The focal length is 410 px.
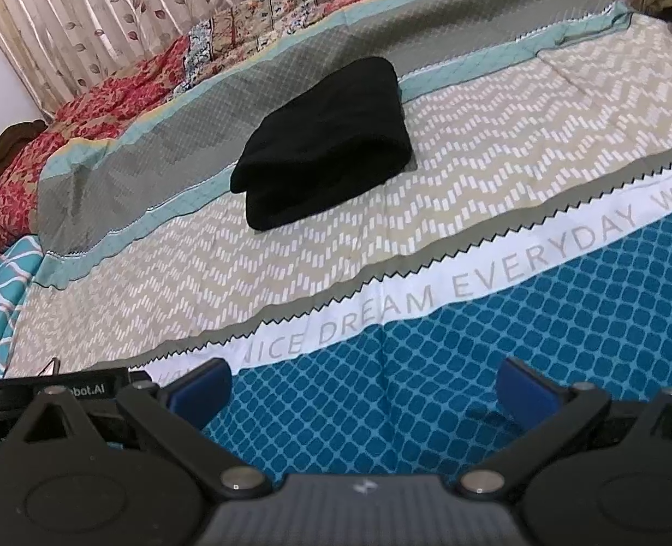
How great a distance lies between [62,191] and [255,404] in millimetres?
907

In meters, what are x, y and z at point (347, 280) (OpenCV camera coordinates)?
(0.009, 0.006, 0.337)

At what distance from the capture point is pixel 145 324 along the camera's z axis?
1.495 ft

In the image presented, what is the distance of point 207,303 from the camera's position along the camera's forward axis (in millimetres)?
419

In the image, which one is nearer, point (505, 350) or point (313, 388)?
point (505, 350)

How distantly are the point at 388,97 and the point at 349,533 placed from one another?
449mm

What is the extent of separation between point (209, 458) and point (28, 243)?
1.106 m

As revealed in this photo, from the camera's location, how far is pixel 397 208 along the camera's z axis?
1.184ft

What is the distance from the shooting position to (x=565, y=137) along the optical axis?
1.026 ft

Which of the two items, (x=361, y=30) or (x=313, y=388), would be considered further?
(x=361, y=30)

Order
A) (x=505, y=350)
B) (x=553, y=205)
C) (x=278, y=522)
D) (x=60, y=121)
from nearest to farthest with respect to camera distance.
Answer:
(x=278, y=522) → (x=505, y=350) → (x=553, y=205) → (x=60, y=121)

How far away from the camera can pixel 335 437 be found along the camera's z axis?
0.237m

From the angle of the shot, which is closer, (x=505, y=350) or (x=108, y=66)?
(x=505, y=350)

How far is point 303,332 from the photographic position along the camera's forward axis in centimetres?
32.1

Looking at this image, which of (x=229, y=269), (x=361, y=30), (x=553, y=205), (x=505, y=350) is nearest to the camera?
(x=505, y=350)

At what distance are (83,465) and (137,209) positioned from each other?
81.6 cm

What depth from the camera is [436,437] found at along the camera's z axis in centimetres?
20.2

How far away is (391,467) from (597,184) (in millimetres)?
247

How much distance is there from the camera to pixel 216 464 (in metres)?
0.063

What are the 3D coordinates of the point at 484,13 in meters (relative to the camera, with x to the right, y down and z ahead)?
(0.254, -0.457, 0.579)

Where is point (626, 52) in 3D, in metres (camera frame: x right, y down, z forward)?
(0.350, -0.271, 0.349)

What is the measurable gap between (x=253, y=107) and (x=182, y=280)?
0.412 meters

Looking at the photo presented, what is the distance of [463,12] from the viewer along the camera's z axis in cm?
58.6
